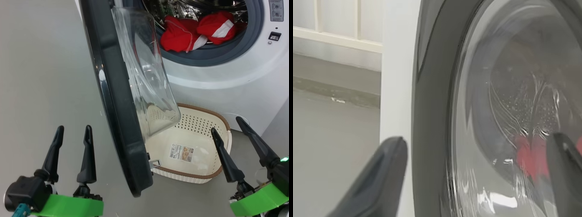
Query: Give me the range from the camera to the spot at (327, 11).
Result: around 4.1 feet
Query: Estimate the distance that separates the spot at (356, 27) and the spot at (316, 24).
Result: around 0.5 feet
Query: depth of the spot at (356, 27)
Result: around 4.0 feet
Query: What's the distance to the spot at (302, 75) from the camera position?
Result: around 4.3 feet
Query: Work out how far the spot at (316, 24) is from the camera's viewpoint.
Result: around 4.2 feet
